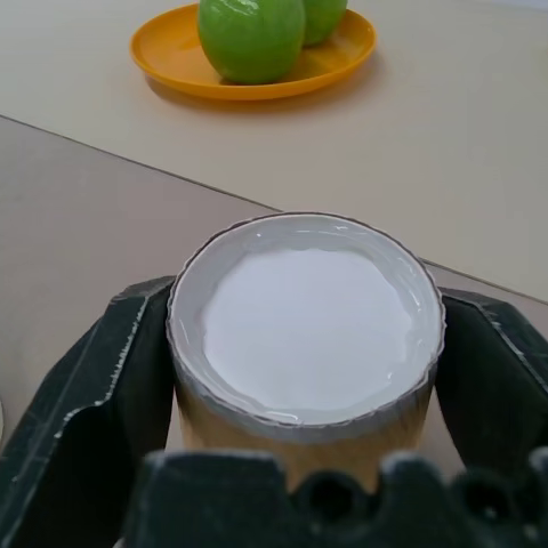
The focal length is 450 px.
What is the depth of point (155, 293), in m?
0.09
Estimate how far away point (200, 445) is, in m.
0.08
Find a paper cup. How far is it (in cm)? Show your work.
Location: (307, 324)
Edges: (172, 351), (441, 351)
Apparent size = 441 − 172 = 269 px
Actual size ≈ 4.7 cm
Depth = focal length × actual size / apparent size = 450 × 4.7 / 269 = 7.9 cm
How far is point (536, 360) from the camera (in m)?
0.06
